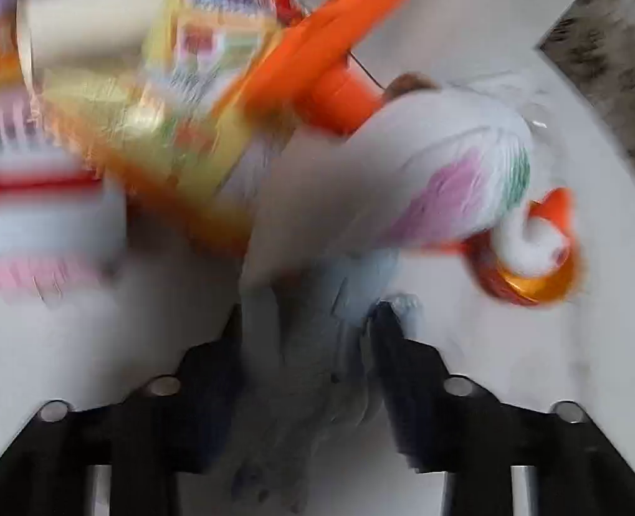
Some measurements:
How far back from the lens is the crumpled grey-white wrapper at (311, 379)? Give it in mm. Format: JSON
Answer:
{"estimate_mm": 105}
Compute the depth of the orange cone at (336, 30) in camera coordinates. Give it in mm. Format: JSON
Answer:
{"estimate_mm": 77}
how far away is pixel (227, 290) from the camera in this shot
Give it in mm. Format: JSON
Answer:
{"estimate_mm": 130}
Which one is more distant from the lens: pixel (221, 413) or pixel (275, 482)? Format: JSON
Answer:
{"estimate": "pixel (275, 482)"}
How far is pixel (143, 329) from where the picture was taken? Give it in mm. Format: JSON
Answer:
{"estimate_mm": 117}
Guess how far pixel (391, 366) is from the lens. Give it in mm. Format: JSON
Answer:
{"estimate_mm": 87}
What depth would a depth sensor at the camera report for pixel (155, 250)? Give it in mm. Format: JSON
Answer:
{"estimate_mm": 128}
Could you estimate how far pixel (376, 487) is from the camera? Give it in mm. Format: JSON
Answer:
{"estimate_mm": 117}
